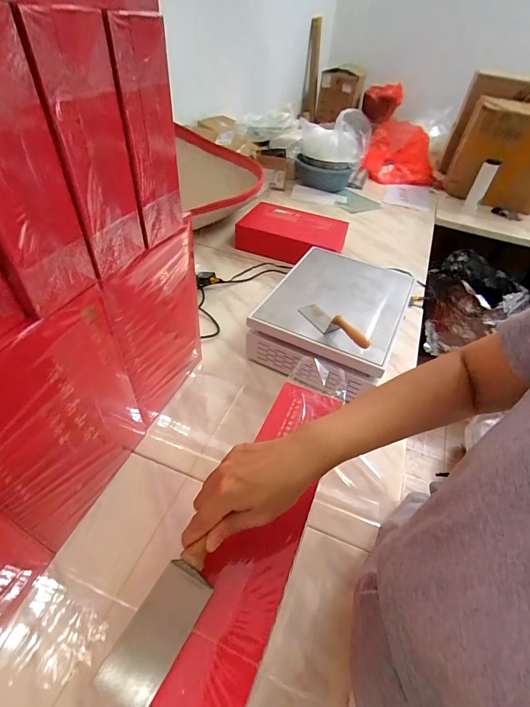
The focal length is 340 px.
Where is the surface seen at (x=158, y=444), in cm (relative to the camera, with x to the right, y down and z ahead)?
(-21.2, 18.1, 67.5)

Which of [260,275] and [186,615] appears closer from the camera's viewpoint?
[186,615]

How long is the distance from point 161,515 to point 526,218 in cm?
206.5

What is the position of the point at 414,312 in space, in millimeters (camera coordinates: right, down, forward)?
(466, -126, 1062)

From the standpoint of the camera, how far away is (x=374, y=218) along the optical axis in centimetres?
158.0

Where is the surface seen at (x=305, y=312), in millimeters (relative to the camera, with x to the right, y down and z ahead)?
(93, -92, 783)

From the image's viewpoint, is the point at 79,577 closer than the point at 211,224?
Yes

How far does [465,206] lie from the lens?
1710 millimetres

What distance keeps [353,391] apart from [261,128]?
63.48 inches

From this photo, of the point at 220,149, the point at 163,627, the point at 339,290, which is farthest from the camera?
the point at 220,149

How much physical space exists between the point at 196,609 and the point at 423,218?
178.5cm

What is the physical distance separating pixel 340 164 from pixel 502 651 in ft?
5.96

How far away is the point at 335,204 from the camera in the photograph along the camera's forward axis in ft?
5.28

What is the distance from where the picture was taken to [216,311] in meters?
0.99

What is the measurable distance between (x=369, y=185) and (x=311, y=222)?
0.83 m

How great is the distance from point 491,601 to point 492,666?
0.116 ft

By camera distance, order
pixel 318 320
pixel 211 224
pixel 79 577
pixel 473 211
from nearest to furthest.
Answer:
pixel 79 577
pixel 318 320
pixel 211 224
pixel 473 211

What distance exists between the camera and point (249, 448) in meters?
0.32

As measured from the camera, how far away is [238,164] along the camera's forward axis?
1533 mm

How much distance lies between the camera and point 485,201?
171.2 cm

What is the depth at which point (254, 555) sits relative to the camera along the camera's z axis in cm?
33.2

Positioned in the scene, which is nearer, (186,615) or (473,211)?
(186,615)

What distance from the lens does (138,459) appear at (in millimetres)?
646
